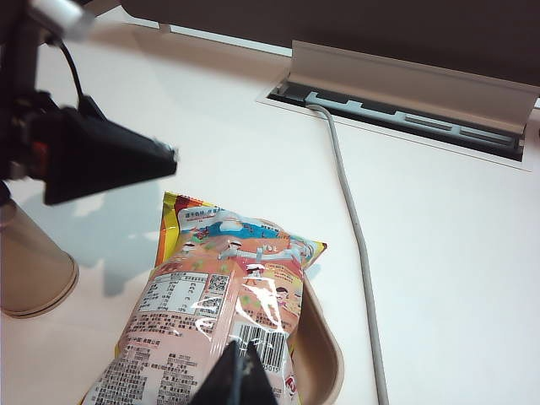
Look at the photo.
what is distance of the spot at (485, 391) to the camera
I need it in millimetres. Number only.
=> 305
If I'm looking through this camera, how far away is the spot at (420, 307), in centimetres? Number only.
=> 35.7
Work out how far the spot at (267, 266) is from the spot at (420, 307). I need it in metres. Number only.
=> 0.173
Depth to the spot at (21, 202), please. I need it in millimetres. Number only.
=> 473
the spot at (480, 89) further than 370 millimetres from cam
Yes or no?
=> yes
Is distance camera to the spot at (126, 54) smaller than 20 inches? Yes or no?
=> no
